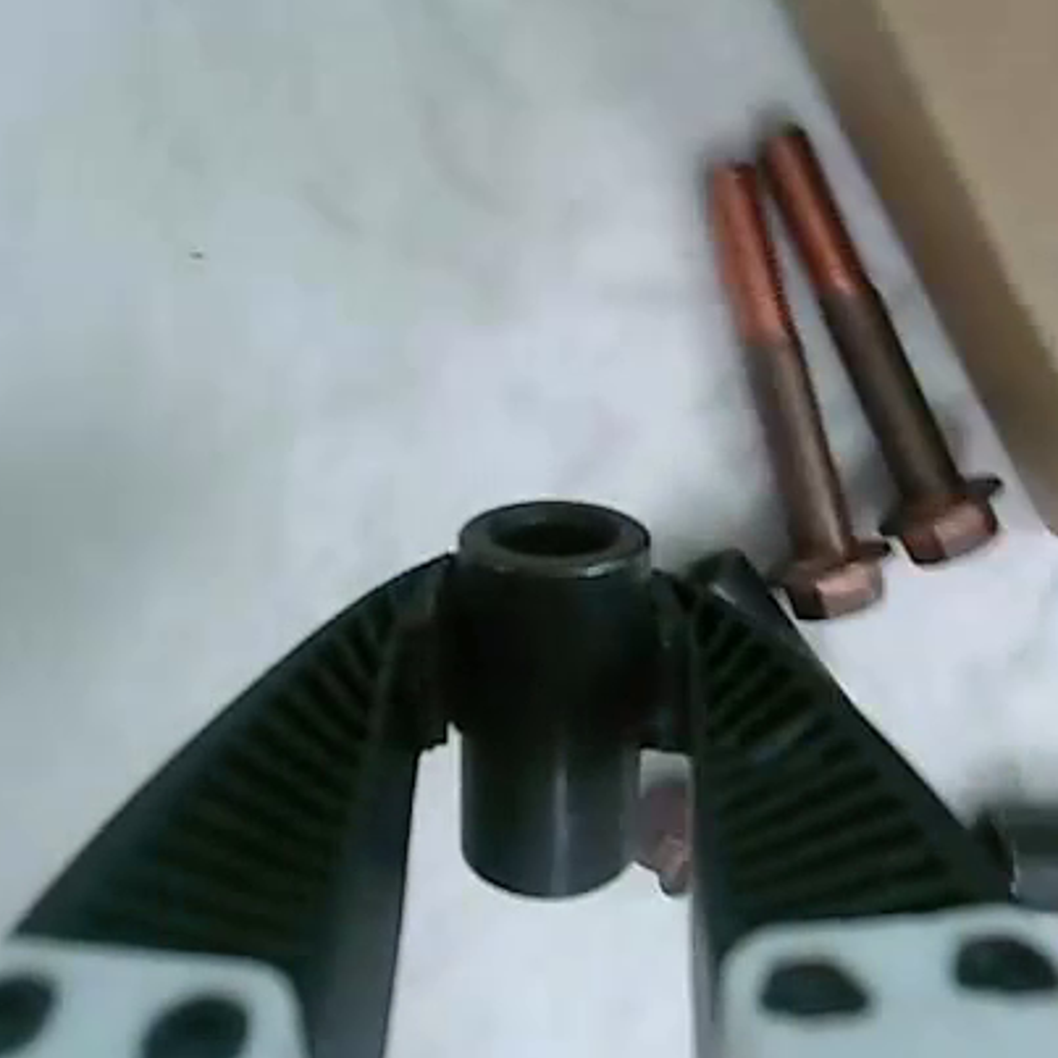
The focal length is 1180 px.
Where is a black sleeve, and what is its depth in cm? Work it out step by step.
Position in the image: (542, 728)
Opposite edges: (555, 501), (569, 897)
Size in the image = sqrt((569 - 555)^2 + (897 - 501)^2) = 396 px
Physical size ≈ 4.2 cm
Distance from the camera = focal length * physical size / size in the image = 1180 * 4.2 / 396 = 12.5 cm
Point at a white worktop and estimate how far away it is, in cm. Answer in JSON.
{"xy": [145, 166], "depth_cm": 18.5}
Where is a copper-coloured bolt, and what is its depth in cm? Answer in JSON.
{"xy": [778, 384], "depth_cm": 19.0}
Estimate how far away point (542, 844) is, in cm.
12.3
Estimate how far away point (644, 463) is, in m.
0.195
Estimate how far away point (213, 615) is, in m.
0.192
